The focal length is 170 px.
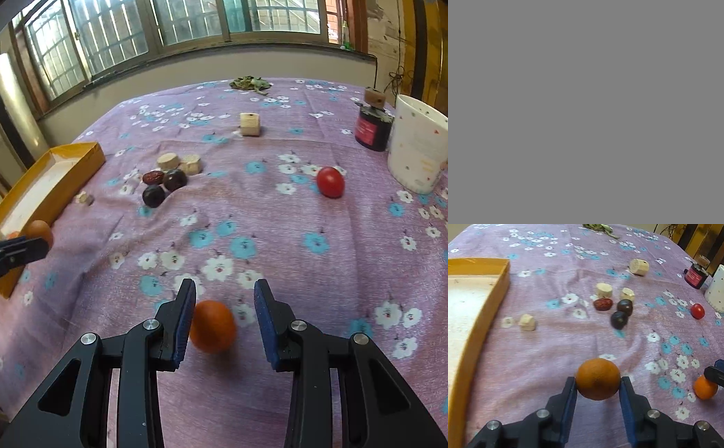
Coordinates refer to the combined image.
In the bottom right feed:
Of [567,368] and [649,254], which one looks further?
[649,254]

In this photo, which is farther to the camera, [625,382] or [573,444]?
[573,444]

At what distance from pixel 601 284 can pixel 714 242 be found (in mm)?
1438

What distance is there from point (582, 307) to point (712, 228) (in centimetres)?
144.0

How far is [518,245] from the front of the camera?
0.351 meters

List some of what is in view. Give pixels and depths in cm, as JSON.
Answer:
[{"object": "yellow tray", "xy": [489, 310], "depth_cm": 19.0}, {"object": "tabletop", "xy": [534, 357], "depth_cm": 18.9}]

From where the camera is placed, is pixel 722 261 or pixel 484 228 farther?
pixel 722 261

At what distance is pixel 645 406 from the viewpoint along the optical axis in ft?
0.265

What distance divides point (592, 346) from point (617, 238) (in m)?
0.430

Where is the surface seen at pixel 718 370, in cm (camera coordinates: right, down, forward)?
(15.9, 4.2, 15.4)

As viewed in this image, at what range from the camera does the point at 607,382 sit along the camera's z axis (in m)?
0.109

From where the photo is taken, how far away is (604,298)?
0.249m

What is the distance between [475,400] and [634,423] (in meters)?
0.162

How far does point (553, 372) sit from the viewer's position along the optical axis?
0.181 metres

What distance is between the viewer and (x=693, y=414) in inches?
6.70

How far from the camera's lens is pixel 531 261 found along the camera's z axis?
310mm

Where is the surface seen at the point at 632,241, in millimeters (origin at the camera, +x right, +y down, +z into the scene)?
(151, -323, 490)

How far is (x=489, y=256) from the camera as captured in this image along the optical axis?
0.309m
